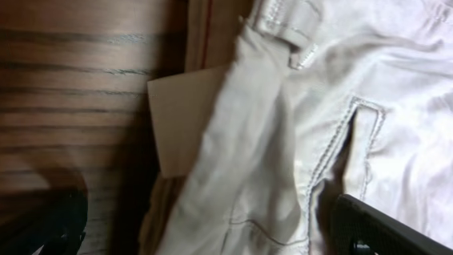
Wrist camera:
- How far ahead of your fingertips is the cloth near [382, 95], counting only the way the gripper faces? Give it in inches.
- 2.2 inches
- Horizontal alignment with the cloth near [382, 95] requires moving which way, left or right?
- right
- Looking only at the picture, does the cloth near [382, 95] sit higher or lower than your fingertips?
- higher
